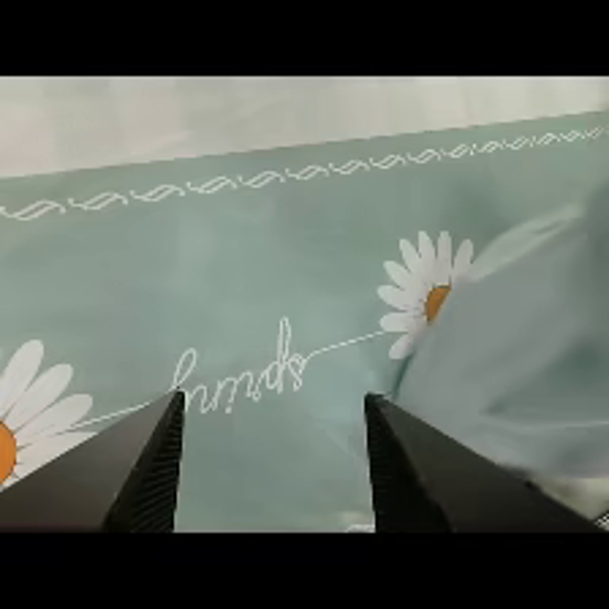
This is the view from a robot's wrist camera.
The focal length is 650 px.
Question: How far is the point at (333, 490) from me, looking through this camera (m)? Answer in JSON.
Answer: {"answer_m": 0.40}

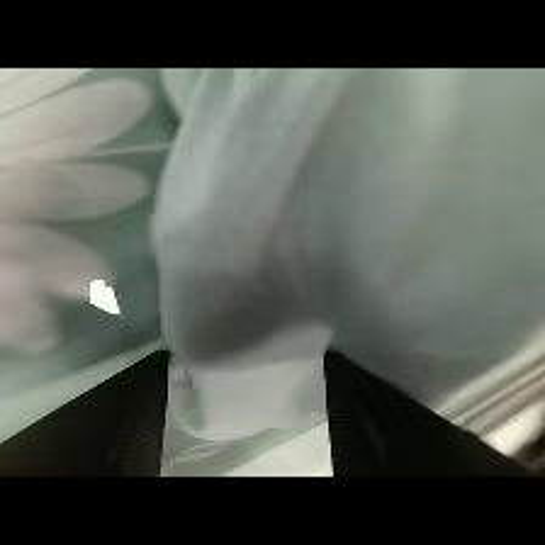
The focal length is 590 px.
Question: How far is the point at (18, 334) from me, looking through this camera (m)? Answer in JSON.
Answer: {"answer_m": 0.14}

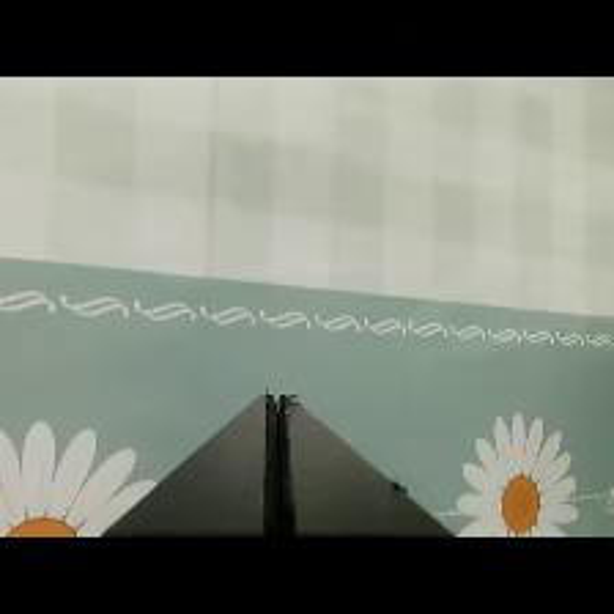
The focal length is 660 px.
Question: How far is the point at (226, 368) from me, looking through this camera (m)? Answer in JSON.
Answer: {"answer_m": 0.35}

